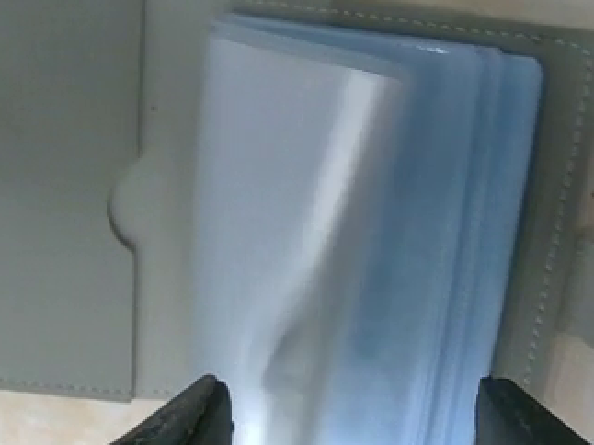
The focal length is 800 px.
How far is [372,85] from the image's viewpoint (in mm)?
148

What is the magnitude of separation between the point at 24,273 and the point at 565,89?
134 millimetres

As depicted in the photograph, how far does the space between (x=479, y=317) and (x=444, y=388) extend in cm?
1.8

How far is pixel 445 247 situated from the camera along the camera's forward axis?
162mm

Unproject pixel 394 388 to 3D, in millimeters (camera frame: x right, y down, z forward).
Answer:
(22, 37, 173)

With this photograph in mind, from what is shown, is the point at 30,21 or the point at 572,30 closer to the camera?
the point at 572,30

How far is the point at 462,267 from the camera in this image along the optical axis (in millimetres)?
163

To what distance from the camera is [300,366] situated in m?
0.167

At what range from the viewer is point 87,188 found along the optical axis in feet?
0.651

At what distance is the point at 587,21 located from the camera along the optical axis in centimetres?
15.3

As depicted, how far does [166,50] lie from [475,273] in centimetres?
8.7

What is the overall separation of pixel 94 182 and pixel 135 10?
0.042 m

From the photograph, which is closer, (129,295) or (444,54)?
(444,54)

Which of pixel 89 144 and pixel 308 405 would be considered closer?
pixel 308 405

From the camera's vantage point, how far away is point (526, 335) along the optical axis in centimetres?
17.1

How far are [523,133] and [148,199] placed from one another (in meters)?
0.091

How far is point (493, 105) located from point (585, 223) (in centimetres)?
3.2

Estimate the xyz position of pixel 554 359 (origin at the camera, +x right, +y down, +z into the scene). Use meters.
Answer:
(0.057, 0.030, 0.170)

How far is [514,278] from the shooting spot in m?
0.169

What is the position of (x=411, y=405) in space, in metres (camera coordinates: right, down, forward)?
(0.025, 0.041, 0.173)

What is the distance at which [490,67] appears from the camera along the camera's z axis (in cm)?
15.2
